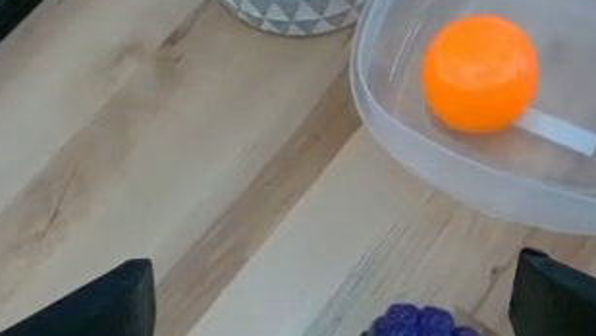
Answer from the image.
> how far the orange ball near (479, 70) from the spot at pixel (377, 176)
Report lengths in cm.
approx. 7.3 centimeters
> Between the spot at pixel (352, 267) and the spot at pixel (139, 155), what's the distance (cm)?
approx. 13.4 centimeters
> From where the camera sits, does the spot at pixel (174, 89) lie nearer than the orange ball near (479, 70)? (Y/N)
N
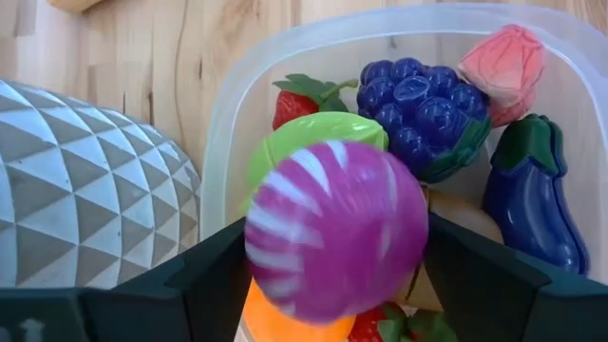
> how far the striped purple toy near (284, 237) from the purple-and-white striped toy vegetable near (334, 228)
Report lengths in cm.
approx. 1.3 centimeters
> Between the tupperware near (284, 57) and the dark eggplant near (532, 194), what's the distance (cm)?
approx. 14.2 centimeters
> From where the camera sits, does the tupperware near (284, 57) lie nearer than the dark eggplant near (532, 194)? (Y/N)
N
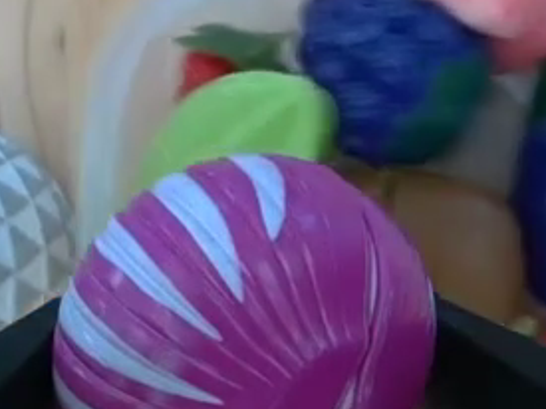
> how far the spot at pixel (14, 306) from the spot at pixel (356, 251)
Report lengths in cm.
approx. 14.5 centimeters
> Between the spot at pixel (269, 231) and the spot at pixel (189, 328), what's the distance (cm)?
approx. 1.5 centimeters
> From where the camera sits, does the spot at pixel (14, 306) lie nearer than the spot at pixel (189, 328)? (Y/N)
N
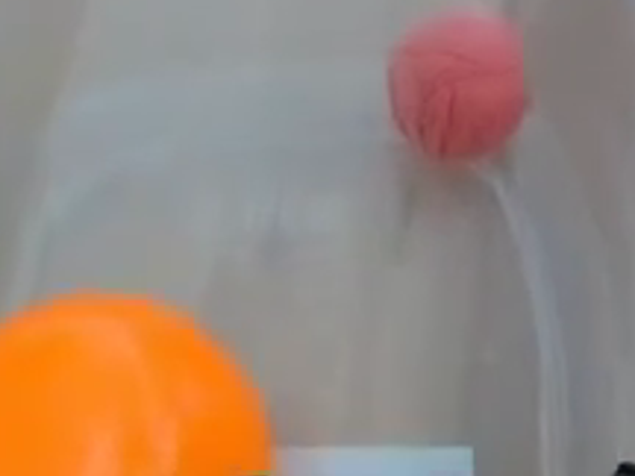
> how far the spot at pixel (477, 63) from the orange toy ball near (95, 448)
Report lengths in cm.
approx. 10.3 centimeters
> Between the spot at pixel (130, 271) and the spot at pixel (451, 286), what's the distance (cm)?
approx. 6.6 centimeters
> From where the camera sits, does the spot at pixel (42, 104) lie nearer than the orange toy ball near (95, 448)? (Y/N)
N
